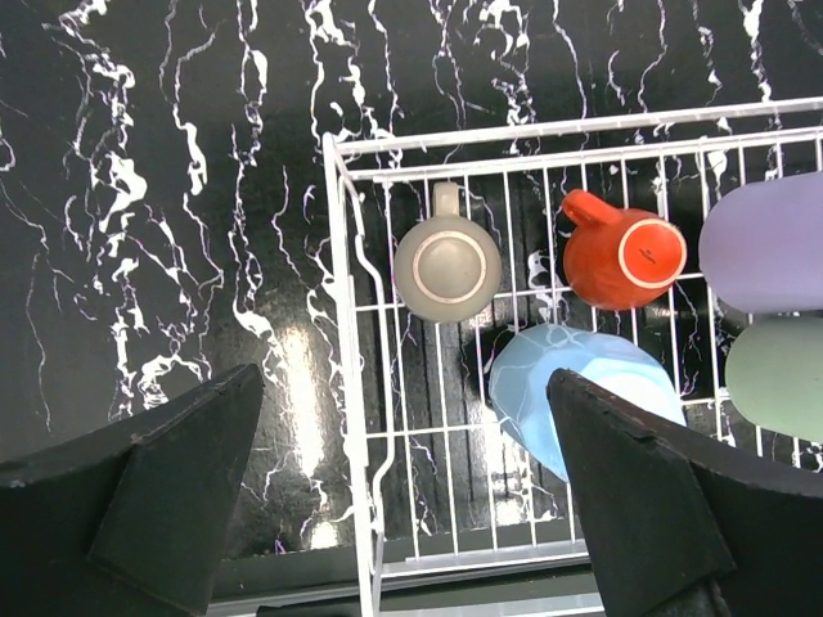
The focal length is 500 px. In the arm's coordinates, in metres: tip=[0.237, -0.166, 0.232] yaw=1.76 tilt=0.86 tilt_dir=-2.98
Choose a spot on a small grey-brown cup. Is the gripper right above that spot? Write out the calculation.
Small grey-brown cup: pixel (446, 260)
Where the gripper would land: (402, 338)
Gap right in the image ≈ 0.023 m
Gap up in the image ≈ 0.047 m
Image right, in the arm's axes = (cos(yaw), sin(yaw)) = (cos(1.76), sin(1.76)) = (-0.188, 0.982)
Image up, in the arm's axes = (-sin(yaw), cos(yaw)) = (-0.982, -0.188)
Move = gap right · image right + gap up · image up = 0.023 · (-0.188, 0.982) + 0.047 · (-0.982, -0.188) = (-0.050, 0.014) m
New position = tip + move = (0.237, -0.166) + (-0.050, 0.014) = (0.187, -0.152) m
Length of the move = √((-0.050)² + 0.014²) = 0.052 m
Lined up (within 0.02 m)? 0.052 ≥ 0.02, so no
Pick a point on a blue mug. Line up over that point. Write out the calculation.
Blue mug: pixel (610, 360)
Where the gripper would land: (402, 338)
Gap right in the image ≈ 0.091 m
Gap up in the image ≈ -0.002 m
Image right, in the arm's axes = (cos(yaw), sin(yaw)) = (cos(1.76), sin(1.76)) = (-0.188, 0.982)
Image up, in the arm's axes = (-sin(yaw), cos(yaw)) = (-0.982, -0.188)
Move = gap right · image right + gap up · image up = 0.091 · (-0.188, 0.982) + (-0.002) · (-0.982, -0.188) = (-0.015, 0.090) m
New position = tip + move = (0.237, -0.166) + (-0.015, 0.090) = (0.222, -0.076) m
Length of the move = √((-0.015)² + 0.090²) = 0.091 m
Already lined up (within 0.02 m)? 0.091 ≥ 0.02, so no
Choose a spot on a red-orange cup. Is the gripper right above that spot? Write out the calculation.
Red-orange cup: pixel (624, 256)
Where the gripper would land: (402, 338)
Gap right in the image ≈ 0.120 m
Gap up in the image ≈ 0.050 m
Image right, in the arm's axes = (cos(yaw), sin(yaw)) = (cos(1.76), sin(1.76)) = (-0.188, 0.982)
Image up, in the arm's axes = (-sin(yaw), cos(yaw)) = (-0.982, -0.188)
Move = gap right · image right + gap up · image up = 0.120 · (-0.188, 0.982) + 0.050 · (-0.982, -0.188) = (-0.072, 0.108) m
New position = tip + move = (0.237, -0.166) + (-0.072, 0.108) = (0.165, -0.058) m
Length of the move = √((-0.072)² + 0.108²) = 0.130 m
Lined up (within 0.02 m)? 0.130 ≥ 0.02, so no
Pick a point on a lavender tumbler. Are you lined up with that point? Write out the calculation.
Lavender tumbler: pixel (761, 247)
Where the gripper would land: (402, 338)
Gap right in the image ≈ 0.201 m
Gap up in the image ≈ 0.057 m
Image right, in the arm's axes = (cos(yaw), sin(yaw)) = (cos(1.76), sin(1.76)) = (-0.188, 0.982)
Image up, in the arm's axes = (-sin(yaw), cos(yaw)) = (-0.982, -0.188)
Move = gap right · image right + gap up · image up = 0.201 · (-0.188, 0.982) + 0.057 · (-0.982, -0.188) = (-0.094, 0.187) m
New position = tip + move = (0.237, -0.166) + (-0.094, 0.187) = (0.143, 0.021) m
Length of the move = √((-0.094)² + 0.187²) = 0.209 m
Lined up (within 0.02 m)? 0.209 ≥ 0.02, so no
